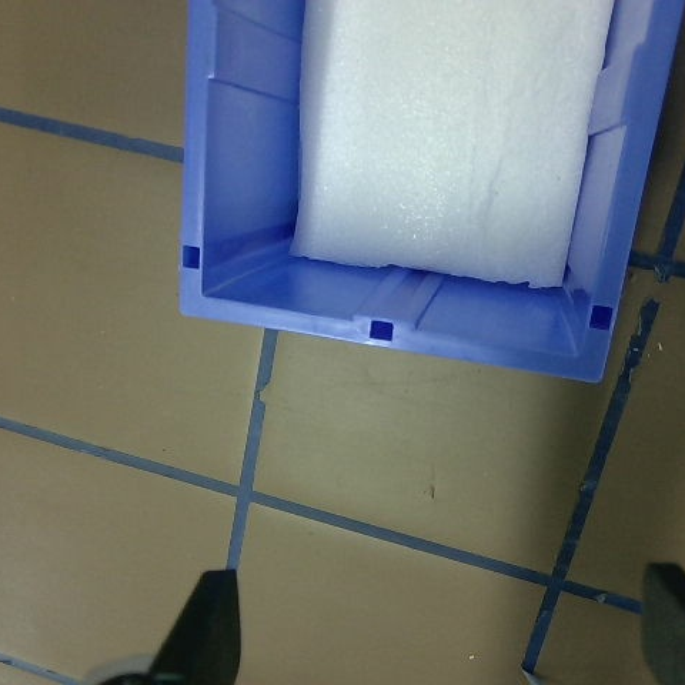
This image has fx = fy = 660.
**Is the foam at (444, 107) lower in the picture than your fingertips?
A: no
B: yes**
A

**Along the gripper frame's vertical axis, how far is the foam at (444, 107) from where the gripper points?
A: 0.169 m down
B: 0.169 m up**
B

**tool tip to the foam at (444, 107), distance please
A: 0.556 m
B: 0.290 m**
B

